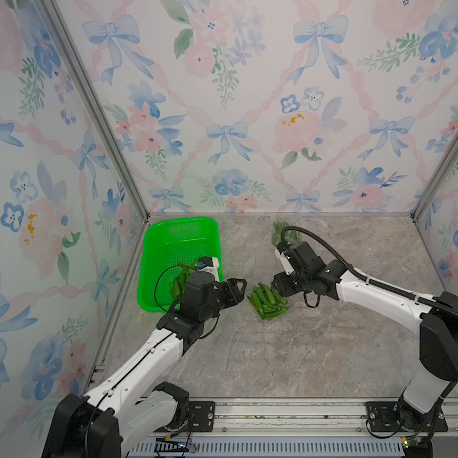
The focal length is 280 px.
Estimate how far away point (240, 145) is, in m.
1.017
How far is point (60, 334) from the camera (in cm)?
76.0
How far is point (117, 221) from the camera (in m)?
1.073
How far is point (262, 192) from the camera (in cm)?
118.3
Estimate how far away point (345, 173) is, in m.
1.111
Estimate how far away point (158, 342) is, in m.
0.540
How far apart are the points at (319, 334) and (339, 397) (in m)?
0.184
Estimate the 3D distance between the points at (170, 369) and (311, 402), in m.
0.415
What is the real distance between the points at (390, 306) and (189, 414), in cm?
59.0
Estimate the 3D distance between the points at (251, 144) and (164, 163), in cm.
34.1
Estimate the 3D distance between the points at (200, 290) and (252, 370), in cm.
37.0
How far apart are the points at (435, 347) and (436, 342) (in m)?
0.012
